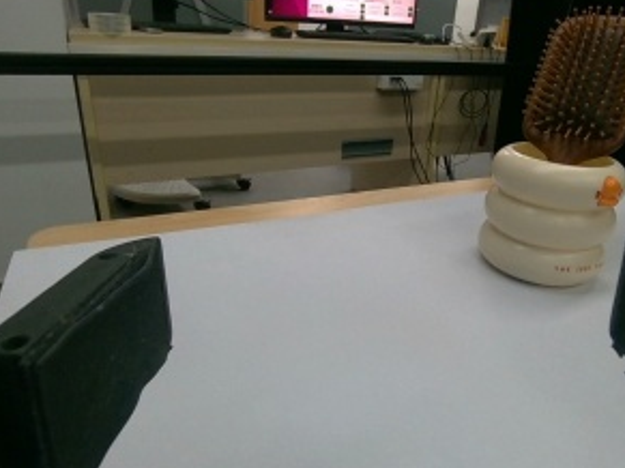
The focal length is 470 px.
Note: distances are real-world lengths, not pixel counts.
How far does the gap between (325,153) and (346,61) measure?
484 millimetres

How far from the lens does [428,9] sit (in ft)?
9.08

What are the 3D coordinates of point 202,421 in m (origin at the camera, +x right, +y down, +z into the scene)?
(-0.054, 0.093, 0.236)

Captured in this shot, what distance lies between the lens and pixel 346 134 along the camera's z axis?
64.33 inches

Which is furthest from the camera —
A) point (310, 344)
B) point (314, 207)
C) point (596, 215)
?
point (314, 207)

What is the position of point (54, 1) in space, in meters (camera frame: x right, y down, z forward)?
(-0.614, -0.558, 1.135)

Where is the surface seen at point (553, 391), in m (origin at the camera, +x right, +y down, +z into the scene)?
(0.136, 0.089, 0.256)

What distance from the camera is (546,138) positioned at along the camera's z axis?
0.37 m

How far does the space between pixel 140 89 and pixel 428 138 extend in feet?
3.35

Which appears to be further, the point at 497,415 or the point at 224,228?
the point at 224,228

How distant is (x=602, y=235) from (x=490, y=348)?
5.58 inches

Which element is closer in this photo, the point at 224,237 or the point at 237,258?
the point at 237,258

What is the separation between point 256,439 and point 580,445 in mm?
159

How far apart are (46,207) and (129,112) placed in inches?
13.55

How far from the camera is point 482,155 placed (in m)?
1.90

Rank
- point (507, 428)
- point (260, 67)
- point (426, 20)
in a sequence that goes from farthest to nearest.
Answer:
point (426, 20)
point (260, 67)
point (507, 428)

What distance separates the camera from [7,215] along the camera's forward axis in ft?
4.20

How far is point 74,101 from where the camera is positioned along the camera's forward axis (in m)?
1.25

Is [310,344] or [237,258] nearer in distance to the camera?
[310,344]

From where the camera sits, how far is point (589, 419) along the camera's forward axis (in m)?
0.24

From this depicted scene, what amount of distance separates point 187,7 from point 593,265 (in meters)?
1.97

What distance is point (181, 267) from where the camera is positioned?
0.38 metres

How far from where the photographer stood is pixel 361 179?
175.7cm
